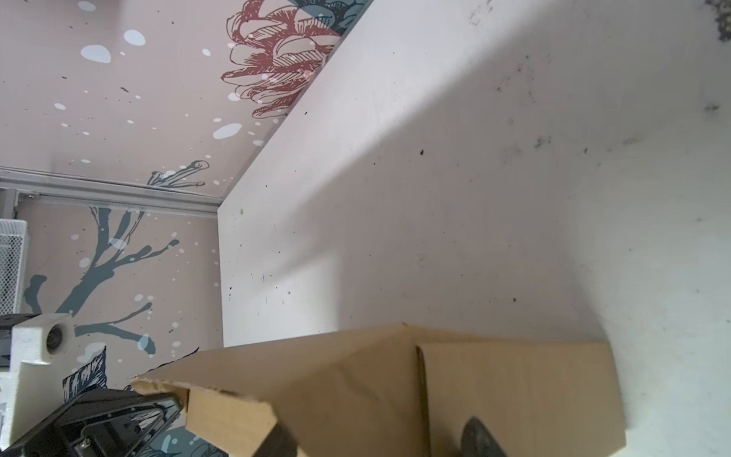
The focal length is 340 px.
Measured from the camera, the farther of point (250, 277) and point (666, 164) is point (250, 277).
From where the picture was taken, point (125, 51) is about 18.6 in away.
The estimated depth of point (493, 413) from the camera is 4.4 in.
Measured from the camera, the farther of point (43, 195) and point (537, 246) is point (43, 195).
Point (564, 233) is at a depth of 8.5 in.
